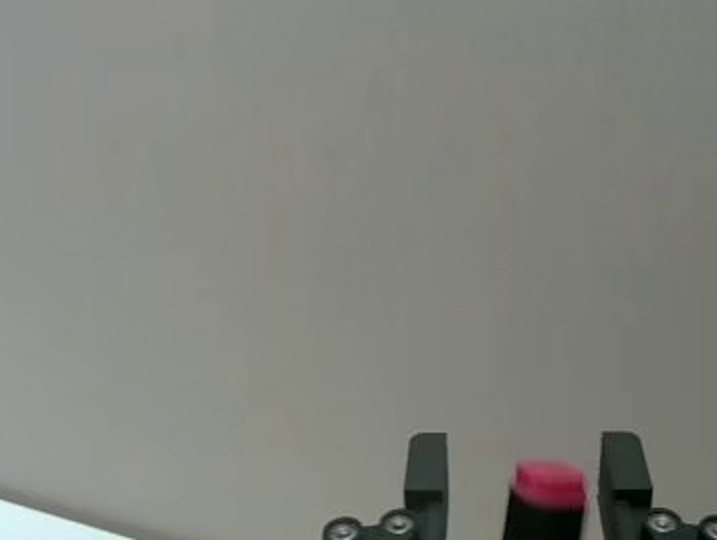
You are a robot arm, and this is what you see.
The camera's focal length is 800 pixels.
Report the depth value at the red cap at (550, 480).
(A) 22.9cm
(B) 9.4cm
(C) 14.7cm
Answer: C
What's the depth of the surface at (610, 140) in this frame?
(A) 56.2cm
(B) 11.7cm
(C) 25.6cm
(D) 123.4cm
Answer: C
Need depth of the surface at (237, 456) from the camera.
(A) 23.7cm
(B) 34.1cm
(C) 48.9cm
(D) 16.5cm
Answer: B
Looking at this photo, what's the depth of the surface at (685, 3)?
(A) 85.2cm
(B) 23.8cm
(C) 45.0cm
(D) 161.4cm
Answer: B
